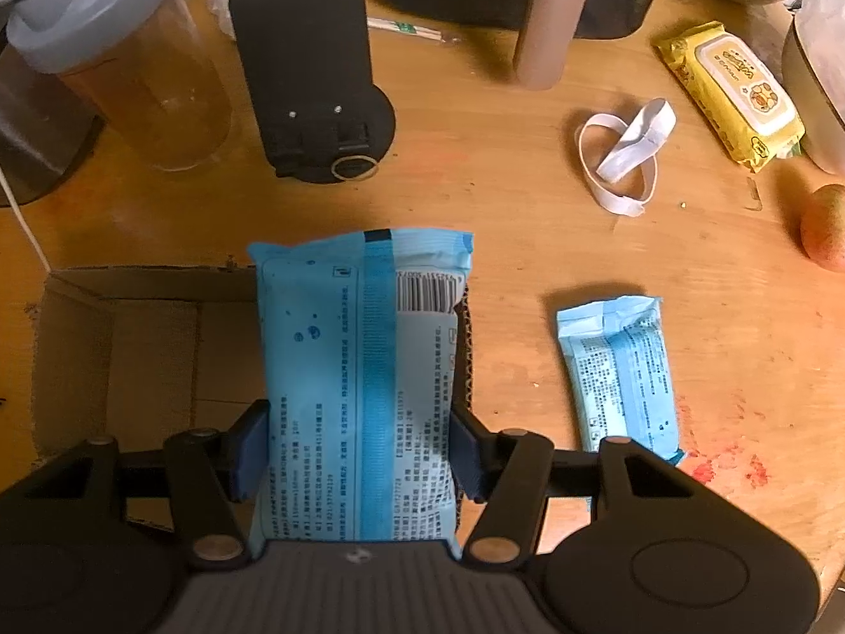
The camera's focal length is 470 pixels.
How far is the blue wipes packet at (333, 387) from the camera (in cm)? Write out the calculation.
True span ≈ 5.1 cm
Opposite edges: (266, 387), (451, 388)
Span in the image = √((451 − 266)² + (388 − 387)²) = 185 px
Depth = focal length × true span / span in the image = 470 × 5.1 / 185 = 13.0 cm
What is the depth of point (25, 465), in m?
0.280
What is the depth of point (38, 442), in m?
0.212
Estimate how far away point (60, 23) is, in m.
0.146
